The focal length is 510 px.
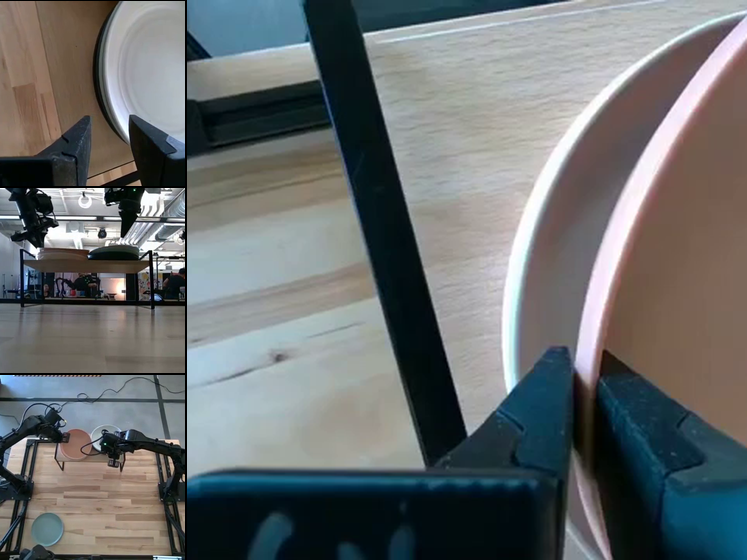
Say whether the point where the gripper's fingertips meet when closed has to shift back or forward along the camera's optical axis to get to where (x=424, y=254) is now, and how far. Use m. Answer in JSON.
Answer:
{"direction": "forward", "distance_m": 0.041}

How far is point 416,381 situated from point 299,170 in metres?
0.20

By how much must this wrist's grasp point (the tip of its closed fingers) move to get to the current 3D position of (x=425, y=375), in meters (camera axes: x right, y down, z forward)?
(-0.034, 0.001, 0.009)

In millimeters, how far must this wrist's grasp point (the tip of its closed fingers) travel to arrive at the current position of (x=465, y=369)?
53

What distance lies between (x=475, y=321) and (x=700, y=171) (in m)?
0.08

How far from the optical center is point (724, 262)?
109mm

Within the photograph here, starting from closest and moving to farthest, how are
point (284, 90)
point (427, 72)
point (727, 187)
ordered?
1. point (727, 187)
2. point (427, 72)
3. point (284, 90)

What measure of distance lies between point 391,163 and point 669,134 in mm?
59

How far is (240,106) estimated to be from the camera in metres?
0.26

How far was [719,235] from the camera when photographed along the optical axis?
107 millimetres

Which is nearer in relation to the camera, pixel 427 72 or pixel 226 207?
pixel 427 72

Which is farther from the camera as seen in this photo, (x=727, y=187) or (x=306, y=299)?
(x=306, y=299)

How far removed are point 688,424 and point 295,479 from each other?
0.05 m

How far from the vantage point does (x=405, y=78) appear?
0.477ft

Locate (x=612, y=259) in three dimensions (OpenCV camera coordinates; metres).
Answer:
(0.027, -0.004, 0.089)

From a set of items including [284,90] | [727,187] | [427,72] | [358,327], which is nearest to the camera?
[727,187]

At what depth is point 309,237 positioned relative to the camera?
285mm

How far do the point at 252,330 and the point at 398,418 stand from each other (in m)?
0.09

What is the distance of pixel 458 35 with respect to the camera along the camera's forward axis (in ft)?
0.48

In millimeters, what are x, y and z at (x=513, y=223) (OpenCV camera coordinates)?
(14, -17, 152)

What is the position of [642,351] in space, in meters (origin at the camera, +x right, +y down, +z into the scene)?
(0.039, 0.016, 0.109)

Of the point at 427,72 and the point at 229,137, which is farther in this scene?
the point at 229,137

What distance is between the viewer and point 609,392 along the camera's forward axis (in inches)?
3.16

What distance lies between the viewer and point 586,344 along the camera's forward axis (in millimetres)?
91

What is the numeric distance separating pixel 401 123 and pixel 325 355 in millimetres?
176

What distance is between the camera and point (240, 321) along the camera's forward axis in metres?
0.28

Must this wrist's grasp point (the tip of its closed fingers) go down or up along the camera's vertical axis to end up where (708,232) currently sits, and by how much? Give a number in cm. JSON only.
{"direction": "up", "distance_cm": 3.1}
